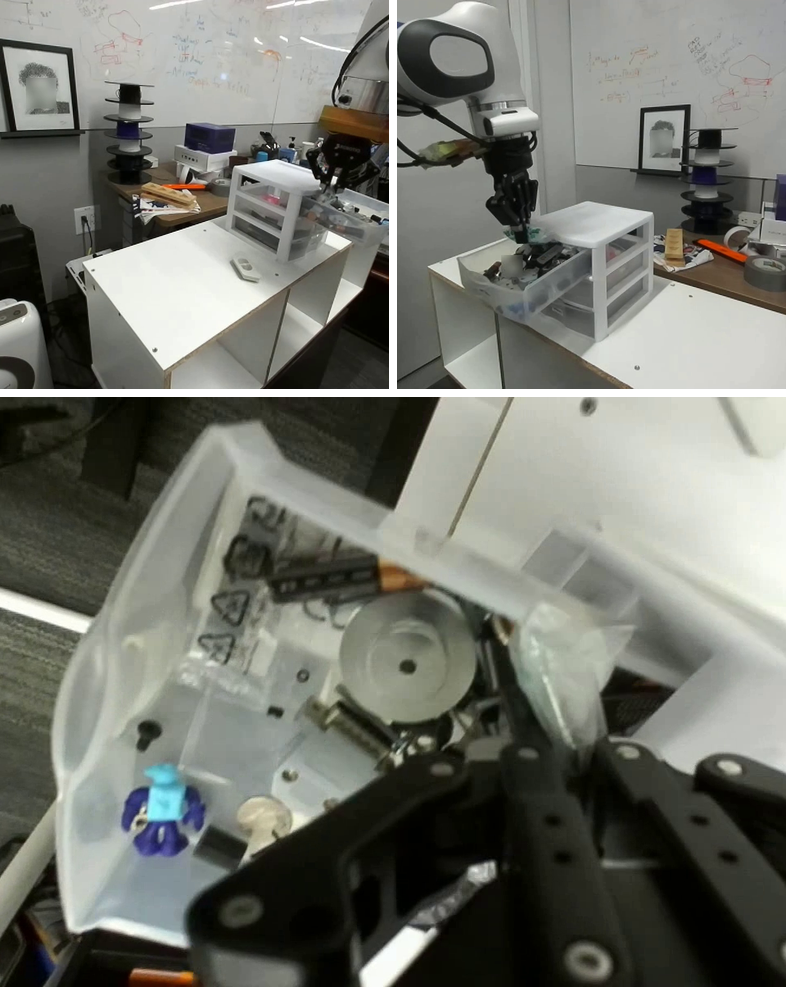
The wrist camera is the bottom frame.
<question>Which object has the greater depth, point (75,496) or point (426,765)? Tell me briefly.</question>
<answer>Point (75,496) is deeper.</answer>
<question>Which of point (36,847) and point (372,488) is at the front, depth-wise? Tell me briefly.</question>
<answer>Should be point (36,847).</answer>
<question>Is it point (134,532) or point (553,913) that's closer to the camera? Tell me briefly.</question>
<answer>Closer: point (553,913)</answer>
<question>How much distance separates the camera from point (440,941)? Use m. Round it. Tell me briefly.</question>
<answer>It's roughly 0.08 m from the lens.</answer>
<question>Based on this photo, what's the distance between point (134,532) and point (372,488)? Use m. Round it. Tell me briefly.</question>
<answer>~0.42 m</answer>
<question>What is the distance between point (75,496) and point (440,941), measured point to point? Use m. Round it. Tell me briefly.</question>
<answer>Close to 1.17 m.</answer>
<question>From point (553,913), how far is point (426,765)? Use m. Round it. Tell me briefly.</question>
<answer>Just about 0.05 m.</answer>
